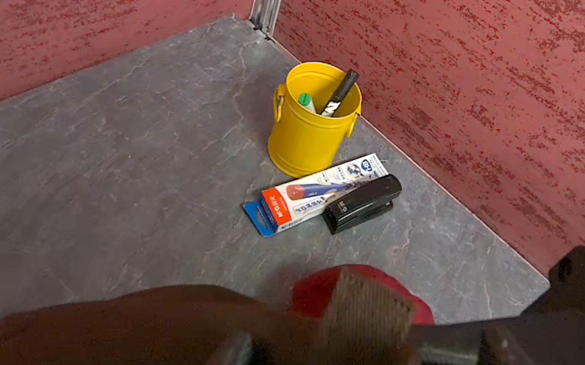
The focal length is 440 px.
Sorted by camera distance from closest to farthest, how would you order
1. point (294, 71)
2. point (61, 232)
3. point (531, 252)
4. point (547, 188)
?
point (61, 232)
point (294, 71)
point (547, 188)
point (531, 252)

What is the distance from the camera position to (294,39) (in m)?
0.784

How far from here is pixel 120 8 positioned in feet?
1.878

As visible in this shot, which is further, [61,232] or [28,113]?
[28,113]

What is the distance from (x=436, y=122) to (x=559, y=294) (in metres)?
0.544

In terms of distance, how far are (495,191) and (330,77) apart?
31.0 centimetres

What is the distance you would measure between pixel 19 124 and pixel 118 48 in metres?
0.149

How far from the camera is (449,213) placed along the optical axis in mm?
621

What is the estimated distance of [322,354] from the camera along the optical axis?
9.9 centimetres

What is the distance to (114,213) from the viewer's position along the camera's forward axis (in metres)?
0.513

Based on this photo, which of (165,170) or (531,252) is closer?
(165,170)

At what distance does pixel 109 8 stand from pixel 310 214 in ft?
1.135

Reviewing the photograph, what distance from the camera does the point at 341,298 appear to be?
0.321 ft

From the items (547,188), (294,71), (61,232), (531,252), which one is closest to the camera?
(61,232)

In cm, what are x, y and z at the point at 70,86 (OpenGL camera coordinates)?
(-27.0, 11.8, -58.9)

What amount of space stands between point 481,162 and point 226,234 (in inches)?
15.02

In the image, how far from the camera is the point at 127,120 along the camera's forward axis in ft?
1.902

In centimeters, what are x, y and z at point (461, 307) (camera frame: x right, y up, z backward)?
(21.2, -14.3, -54.3)

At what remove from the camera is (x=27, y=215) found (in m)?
0.494

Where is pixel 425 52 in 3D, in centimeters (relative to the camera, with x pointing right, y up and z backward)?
(19.8, 18.1, -60.7)

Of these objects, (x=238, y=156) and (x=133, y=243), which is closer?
(x=133, y=243)

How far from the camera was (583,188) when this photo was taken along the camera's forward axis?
0.542 meters
